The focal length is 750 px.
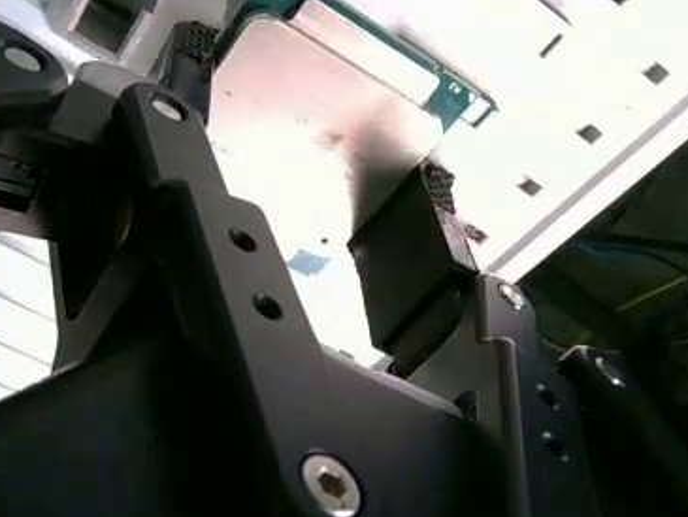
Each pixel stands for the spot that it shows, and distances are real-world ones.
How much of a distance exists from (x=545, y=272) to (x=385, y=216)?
140.0 centimetres

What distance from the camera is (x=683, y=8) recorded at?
369mm

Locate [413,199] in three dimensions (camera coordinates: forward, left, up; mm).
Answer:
(153, -13, 12)

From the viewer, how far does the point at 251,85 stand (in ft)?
0.464

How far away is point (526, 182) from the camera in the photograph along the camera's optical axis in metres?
0.423

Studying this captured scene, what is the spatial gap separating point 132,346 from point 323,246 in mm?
84

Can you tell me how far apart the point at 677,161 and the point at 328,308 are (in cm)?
110.0

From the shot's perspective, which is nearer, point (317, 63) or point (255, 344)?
point (255, 344)

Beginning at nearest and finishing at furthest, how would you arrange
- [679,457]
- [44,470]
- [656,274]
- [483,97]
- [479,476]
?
[44,470] → [479,476] → [679,457] → [483,97] → [656,274]

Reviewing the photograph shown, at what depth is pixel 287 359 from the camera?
3.10 inches

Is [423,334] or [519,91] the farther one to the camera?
[519,91]

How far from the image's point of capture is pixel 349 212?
15.8 cm

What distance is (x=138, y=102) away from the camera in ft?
0.356

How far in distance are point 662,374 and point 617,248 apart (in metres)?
0.479

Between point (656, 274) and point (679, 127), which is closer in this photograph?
point (679, 127)

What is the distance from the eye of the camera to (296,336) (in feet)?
0.273

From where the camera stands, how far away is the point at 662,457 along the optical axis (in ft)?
0.380

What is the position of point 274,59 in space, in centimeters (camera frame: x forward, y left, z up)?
(14.0, 1.3, 3.7)

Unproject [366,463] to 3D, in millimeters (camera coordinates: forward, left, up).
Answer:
(74, -2, -20)

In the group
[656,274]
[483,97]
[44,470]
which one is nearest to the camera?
[44,470]

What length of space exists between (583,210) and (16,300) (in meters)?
0.337

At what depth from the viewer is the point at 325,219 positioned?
15.8cm

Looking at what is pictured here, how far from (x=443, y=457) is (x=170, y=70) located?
86 mm
